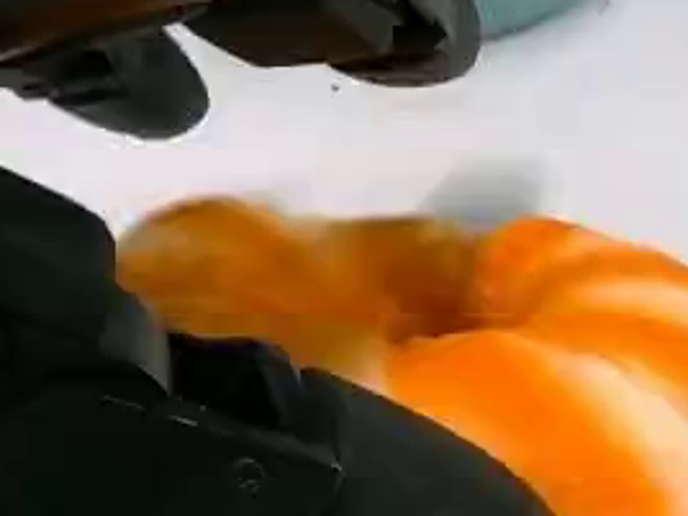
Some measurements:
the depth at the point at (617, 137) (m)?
That's 0.213 m.
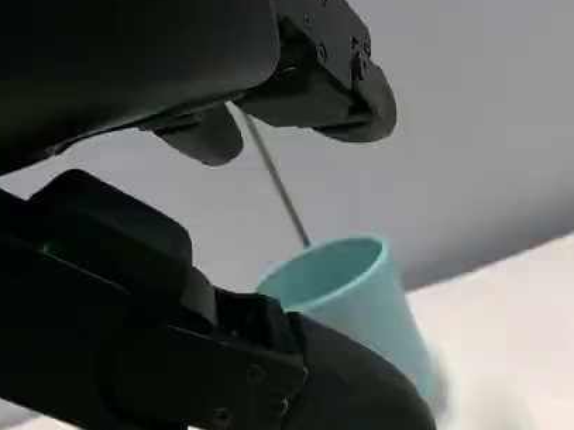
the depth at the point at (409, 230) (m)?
That's 0.465 m.
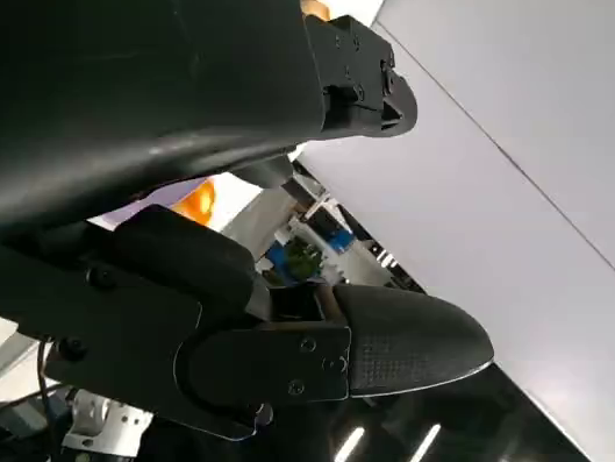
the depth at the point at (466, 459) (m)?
That's 2.831 m.
